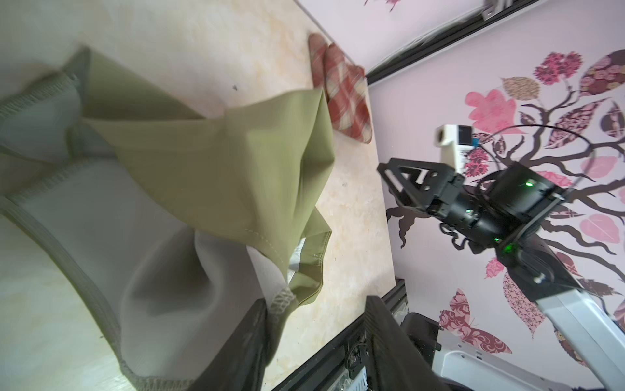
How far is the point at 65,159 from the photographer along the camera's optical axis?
174 millimetres

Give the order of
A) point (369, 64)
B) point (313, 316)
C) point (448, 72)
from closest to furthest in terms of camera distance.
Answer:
point (313, 316) < point (448, 72) < point (369, 64)

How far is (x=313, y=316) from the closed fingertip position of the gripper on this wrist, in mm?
326

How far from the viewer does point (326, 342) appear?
1.302 ft

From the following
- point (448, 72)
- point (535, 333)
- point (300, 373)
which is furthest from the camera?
point (448, 72)

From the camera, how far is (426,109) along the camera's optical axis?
78.1 cm

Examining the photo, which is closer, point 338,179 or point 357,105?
point 338,179

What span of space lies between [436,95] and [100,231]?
91.0 centimetres

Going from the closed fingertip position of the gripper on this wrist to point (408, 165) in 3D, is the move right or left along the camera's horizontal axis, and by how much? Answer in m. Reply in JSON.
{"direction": "right", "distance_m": 0.138}

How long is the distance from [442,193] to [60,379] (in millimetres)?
409

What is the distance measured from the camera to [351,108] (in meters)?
0.56

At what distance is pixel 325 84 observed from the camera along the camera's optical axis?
0.52 metres

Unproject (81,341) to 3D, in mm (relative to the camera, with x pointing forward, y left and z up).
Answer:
(173, 184, -113)

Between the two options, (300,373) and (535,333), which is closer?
(300,373)

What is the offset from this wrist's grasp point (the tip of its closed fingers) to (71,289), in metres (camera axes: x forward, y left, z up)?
(0.078, 0.193, -0.024)

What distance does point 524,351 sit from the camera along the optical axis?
1.897 feet

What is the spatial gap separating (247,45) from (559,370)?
0.99 metres

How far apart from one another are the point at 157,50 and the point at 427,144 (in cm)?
78.0

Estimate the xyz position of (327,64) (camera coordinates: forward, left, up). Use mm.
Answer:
(522, -34, 278)

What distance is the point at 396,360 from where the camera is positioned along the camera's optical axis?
6.2 cm

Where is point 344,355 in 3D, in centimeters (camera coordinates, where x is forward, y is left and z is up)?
(42.4, -6.0, -30.3)

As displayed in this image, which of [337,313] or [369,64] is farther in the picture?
[369,64]

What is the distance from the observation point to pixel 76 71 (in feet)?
0.63

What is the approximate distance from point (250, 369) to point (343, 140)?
0.55 meters

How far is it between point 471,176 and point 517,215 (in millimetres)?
474

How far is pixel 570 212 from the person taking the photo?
549mm

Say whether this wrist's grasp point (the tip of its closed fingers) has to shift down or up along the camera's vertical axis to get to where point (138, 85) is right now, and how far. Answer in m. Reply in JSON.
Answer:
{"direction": "up", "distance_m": 0.149}
